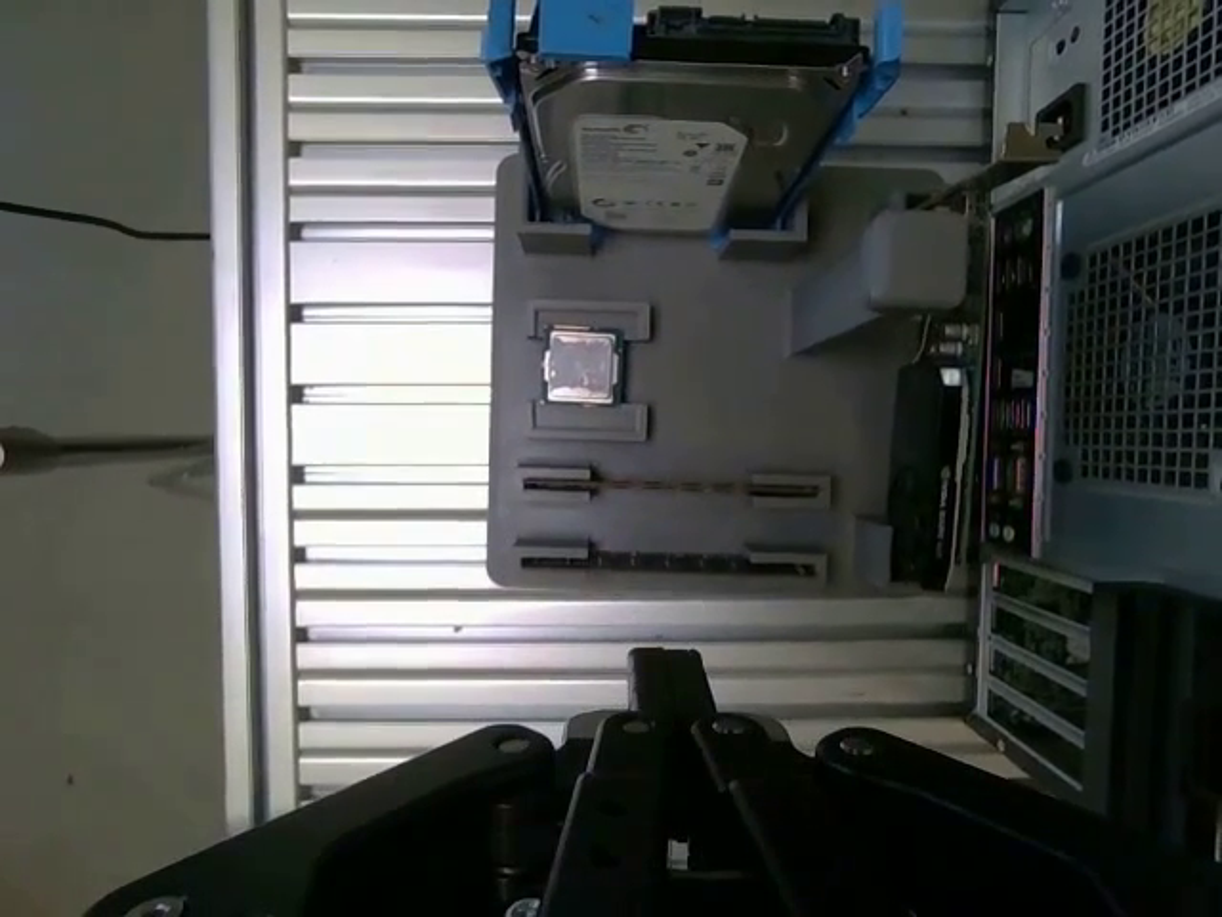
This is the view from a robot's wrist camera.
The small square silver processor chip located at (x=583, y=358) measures 3.5cm across.
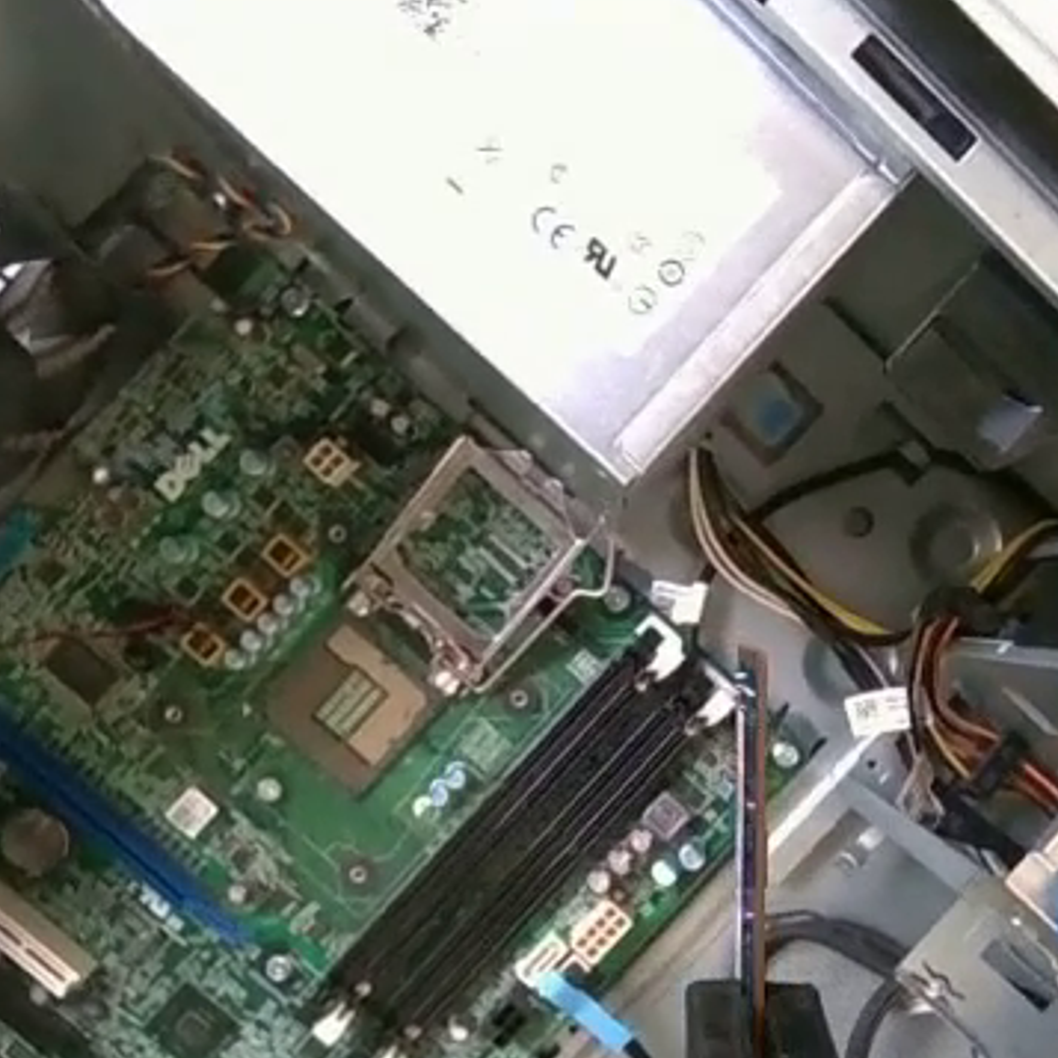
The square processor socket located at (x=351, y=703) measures 4.1cm across.
